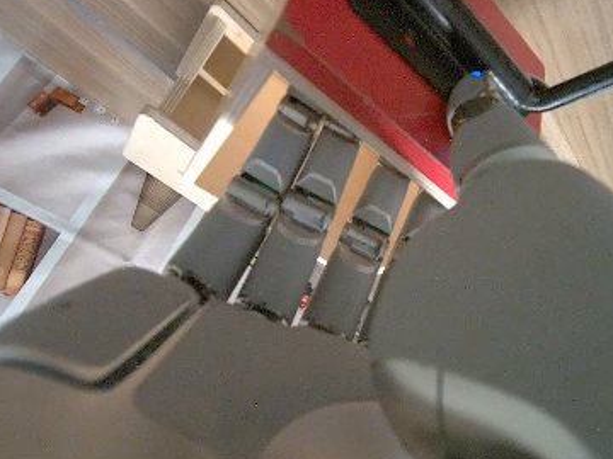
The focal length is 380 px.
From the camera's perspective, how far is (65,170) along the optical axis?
658mm

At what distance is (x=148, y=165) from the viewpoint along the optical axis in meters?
0.392

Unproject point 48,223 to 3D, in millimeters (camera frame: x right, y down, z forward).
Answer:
(-402, -8, 648)

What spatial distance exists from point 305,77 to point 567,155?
0.805 ft

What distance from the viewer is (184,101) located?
0.303m

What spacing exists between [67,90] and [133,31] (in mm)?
314

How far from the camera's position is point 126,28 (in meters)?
0.421

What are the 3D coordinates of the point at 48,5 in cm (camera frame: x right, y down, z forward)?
(-28.3, -23.0, 46.3)

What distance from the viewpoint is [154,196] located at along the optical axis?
71.6cm

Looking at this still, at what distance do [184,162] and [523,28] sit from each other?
0.853ft

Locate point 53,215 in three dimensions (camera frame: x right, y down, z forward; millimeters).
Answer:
(-396, -20, 650)

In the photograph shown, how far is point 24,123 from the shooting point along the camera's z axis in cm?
63.4

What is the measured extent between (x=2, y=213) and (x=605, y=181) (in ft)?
2.516

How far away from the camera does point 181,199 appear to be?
73.7cm

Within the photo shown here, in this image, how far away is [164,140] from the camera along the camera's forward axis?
307 millimetres

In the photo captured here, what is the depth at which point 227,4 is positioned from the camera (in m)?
0.311
